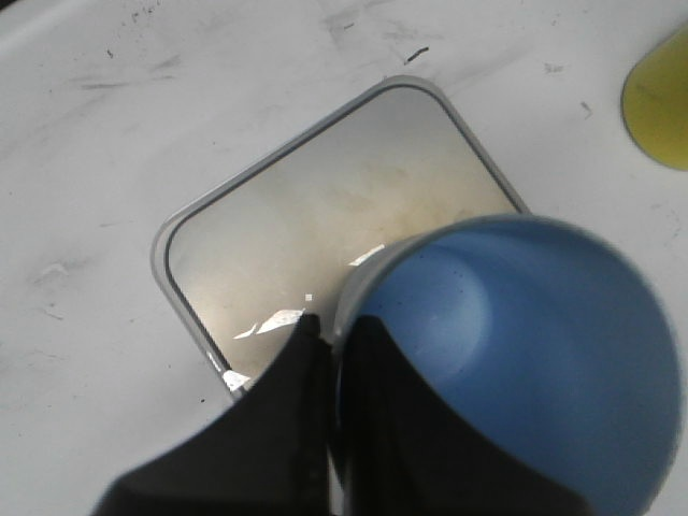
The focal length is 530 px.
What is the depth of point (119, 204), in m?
0.251
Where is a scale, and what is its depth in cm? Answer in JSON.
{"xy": [324, 215], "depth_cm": 21.3}
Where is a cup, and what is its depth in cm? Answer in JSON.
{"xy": [527, 344], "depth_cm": 16.6}
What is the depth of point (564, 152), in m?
0.259
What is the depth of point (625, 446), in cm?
13.5
